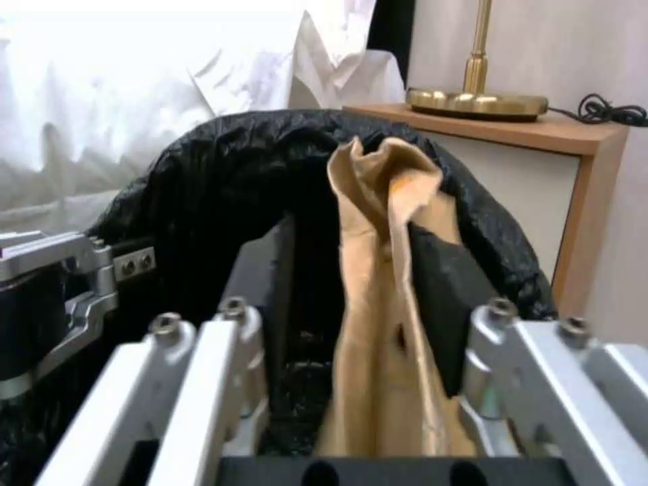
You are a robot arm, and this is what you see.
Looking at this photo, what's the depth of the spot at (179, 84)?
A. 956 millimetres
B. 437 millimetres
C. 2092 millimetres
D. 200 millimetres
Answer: B
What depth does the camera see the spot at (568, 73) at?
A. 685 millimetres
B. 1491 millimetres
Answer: A
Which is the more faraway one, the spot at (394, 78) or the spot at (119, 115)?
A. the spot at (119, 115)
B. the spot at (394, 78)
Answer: B
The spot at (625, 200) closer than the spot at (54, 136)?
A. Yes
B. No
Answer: B
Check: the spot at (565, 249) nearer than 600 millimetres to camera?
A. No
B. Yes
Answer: B
